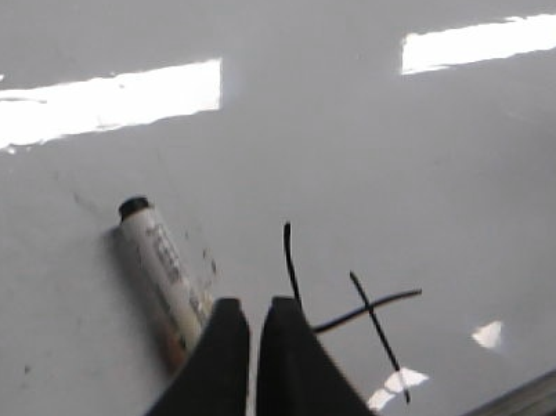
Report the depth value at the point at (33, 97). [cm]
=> Estimated at 28.6 centimetres.
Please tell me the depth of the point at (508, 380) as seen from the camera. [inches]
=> Depth: 14.3 inches.
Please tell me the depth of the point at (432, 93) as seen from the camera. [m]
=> Somewhere near 0.403 metres.
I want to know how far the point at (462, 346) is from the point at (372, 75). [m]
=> Approximately 0.153 metres.
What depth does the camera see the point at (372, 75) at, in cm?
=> Close to 38.4 centimetres.
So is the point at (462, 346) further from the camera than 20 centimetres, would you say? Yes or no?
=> yes
